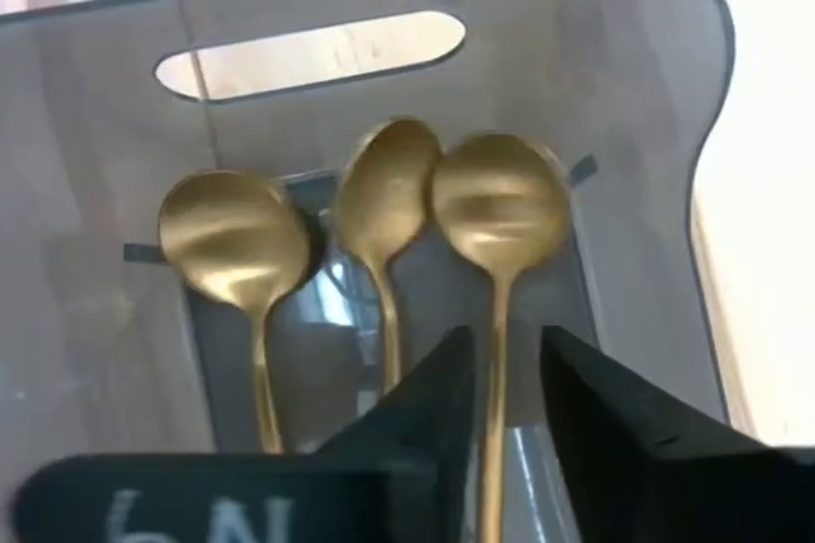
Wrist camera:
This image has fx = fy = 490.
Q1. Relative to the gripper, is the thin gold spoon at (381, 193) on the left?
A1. yes

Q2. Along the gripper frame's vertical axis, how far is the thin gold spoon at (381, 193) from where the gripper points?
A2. 0.027 m up

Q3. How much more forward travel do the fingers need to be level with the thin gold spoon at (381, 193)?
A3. about 0.037 m

